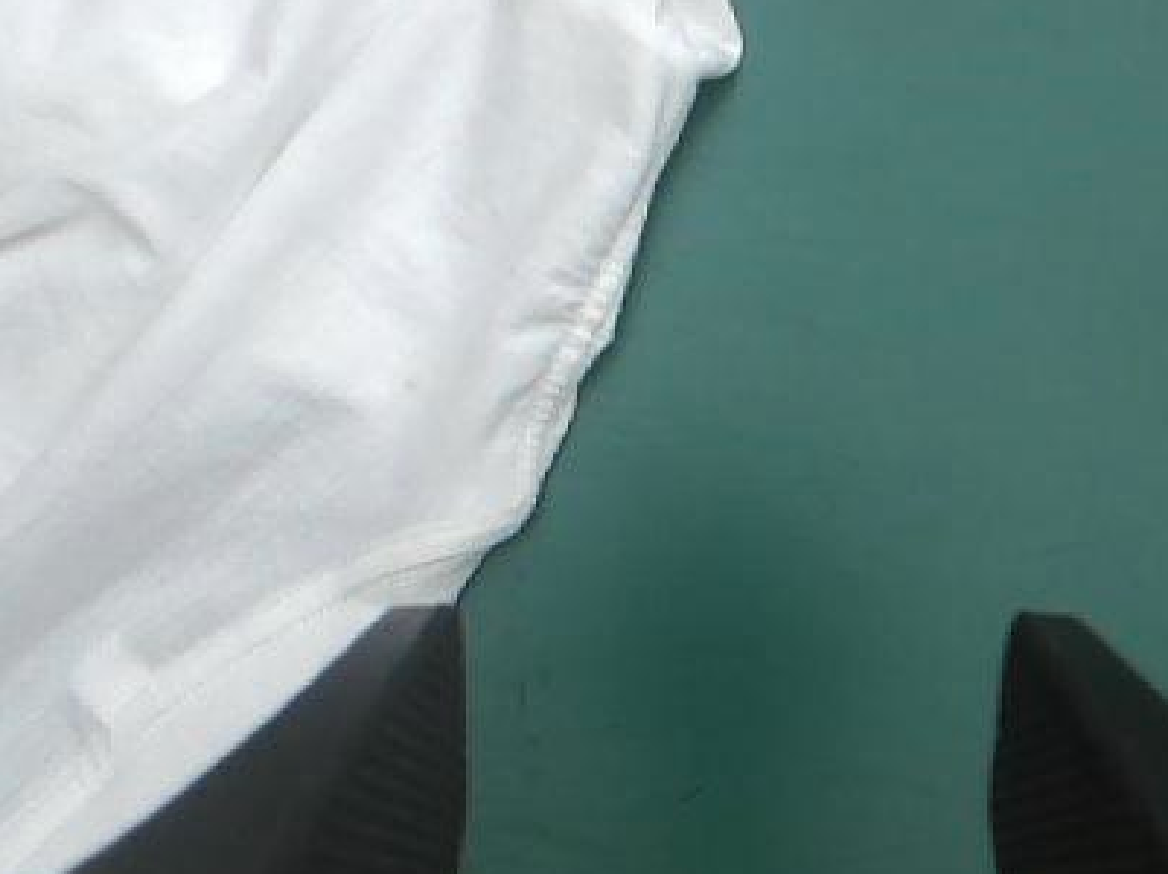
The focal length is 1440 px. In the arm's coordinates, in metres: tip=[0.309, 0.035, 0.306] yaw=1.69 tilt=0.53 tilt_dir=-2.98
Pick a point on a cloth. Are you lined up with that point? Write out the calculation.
Cloth: pixel (231, 138)
Going straight down, the gripper lands at: (738, 628)
Offset right in the image ≈ -0.123 m
Offset up in the image ≈ 0.112 m
Image right, in the arm's axes = (cos(yaw), sin(yaw)) = (cos(1.69), sin(1.69)) = (-0.119, 0.993)
Image up, in the arm's axes = (-sin(yaw), cos(yaw)) = (-0.993, -0.119)
Move = offset right × image right + offset up × image up = -0.123 × (-0.119, 0.993) + 0.112 × (-0.993, -0.119) = (-0.097, -0.135) m
Target = tip + move = (0.309, 0.035) + (-0.097, -0.135) = (0.212, -0.100) m
Distance to move = √((-0.097)² + (-0.135)²) = 0.166 m
Lined up (within 0.02 m)? 0.166 ≥ 0.02, so no
